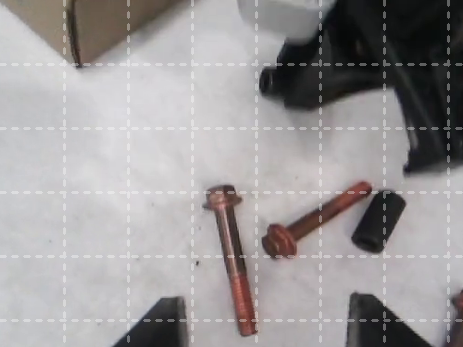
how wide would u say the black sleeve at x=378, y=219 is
17 millimeters
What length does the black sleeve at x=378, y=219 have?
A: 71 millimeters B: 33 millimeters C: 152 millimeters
B
